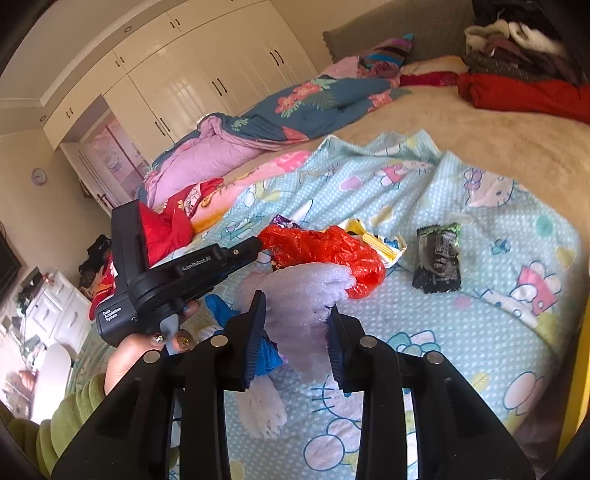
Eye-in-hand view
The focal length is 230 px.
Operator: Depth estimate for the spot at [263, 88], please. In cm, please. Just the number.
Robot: 227.7
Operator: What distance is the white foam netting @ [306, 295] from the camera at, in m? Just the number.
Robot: 0.130
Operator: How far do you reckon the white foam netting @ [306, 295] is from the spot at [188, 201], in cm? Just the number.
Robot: 57.9
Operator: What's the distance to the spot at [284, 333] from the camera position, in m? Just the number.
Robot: 0.129
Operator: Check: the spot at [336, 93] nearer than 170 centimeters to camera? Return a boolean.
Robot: True
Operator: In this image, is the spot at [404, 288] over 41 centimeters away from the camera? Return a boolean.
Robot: False
